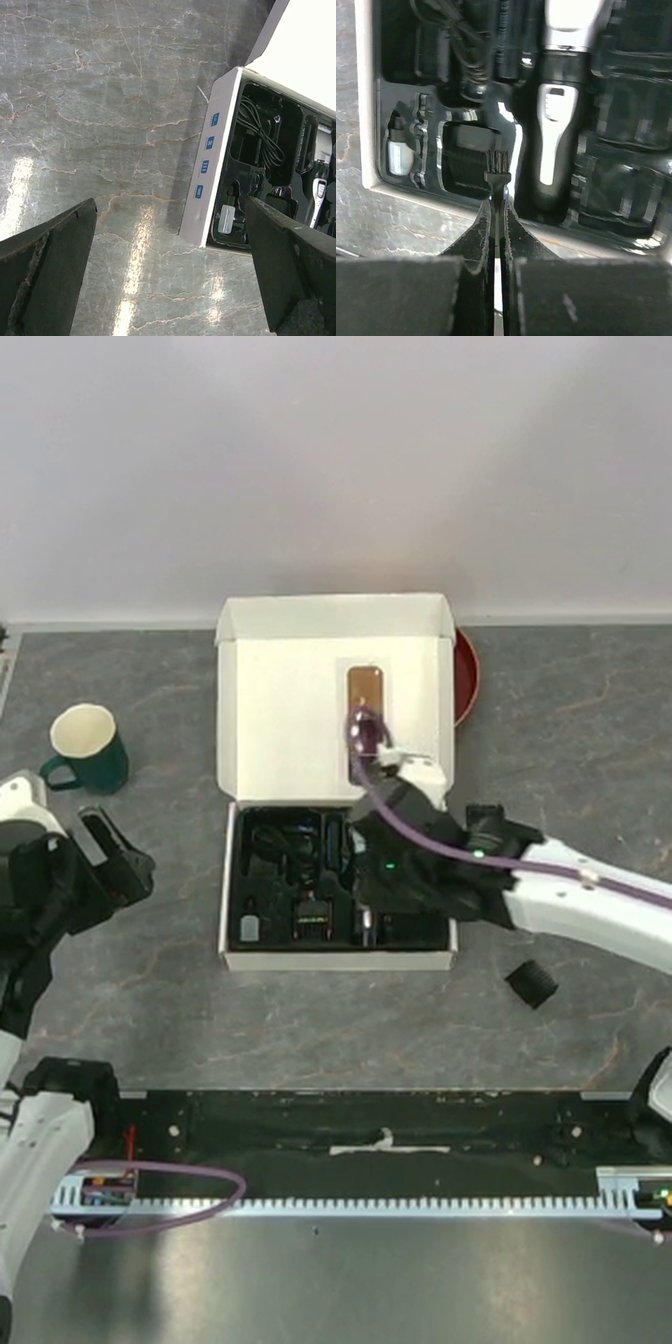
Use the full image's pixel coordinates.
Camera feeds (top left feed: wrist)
more remote of point 200,315 and the box at 214,161	point 200,315
farther from camera (point 96,227 vs point 47,300)	point 96,227
estimated depth of point 103,172	0.31 m
camera depth of point 216,96	0.34 m
point 166,189 depth value	0.34 m
point 205,70 distance from lens	0.36 m
